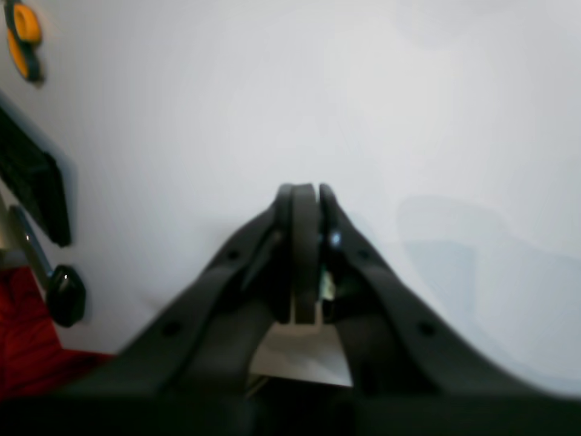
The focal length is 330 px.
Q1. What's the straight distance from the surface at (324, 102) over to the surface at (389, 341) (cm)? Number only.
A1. 15.1

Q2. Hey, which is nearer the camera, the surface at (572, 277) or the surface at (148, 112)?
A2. surface at (572, 277)

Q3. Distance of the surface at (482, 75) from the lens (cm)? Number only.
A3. 13.5

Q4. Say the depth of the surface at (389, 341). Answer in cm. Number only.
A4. 6.6

